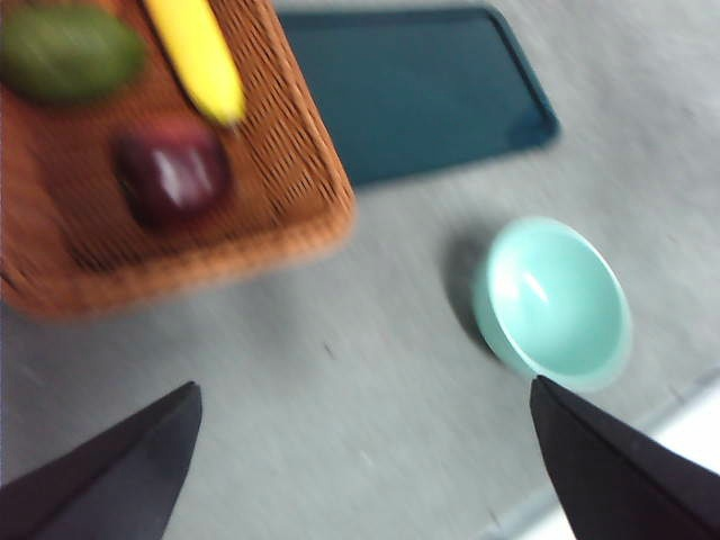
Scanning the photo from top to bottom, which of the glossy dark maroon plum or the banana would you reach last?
the glossy dark maroon plum
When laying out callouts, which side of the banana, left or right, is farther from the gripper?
left
